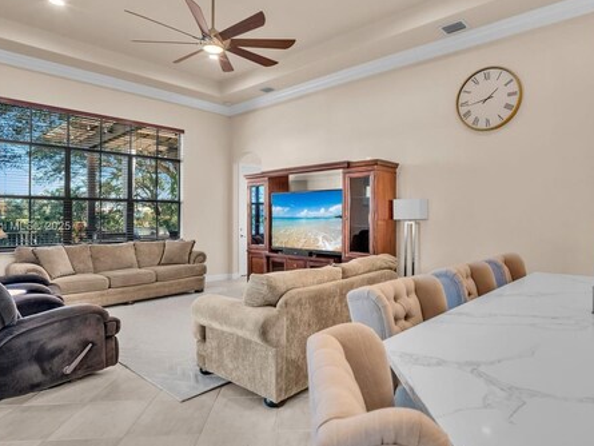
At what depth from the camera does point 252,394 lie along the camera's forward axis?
284cm

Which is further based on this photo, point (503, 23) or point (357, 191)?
point (357, 191)

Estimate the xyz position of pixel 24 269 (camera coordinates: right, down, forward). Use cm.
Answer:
(-317, 54, 490)

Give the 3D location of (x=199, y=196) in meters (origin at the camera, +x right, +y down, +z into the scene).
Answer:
(-1.79, -0.48, 7.52)

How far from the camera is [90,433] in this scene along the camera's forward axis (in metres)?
2.40

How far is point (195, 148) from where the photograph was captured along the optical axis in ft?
24.6

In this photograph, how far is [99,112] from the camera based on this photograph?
21.1 feet

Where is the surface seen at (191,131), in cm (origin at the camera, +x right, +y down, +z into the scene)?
(-191, -168, 744)

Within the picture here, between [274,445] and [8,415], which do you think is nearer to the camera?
[274,445]

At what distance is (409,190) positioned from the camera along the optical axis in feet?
16.9

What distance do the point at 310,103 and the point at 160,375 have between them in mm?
4714

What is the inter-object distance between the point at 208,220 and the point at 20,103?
3.27 meters

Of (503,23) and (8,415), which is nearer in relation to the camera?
(8,415)

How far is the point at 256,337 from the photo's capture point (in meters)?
2.58

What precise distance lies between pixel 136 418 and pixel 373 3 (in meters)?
4.60

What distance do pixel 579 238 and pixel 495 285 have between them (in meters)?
2.04

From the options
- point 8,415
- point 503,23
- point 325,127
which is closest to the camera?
point 8,415

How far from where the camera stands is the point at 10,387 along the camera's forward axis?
2.80 m

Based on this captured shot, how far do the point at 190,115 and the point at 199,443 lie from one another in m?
6.26

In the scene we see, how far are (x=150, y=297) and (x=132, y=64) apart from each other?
3.53 meters

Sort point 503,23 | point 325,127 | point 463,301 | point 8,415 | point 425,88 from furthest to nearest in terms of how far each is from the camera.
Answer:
point 325,127, point 425,88, point 503,23, point 8,415, point 463,301

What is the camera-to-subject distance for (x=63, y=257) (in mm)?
5501

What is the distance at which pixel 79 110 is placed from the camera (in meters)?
6.21
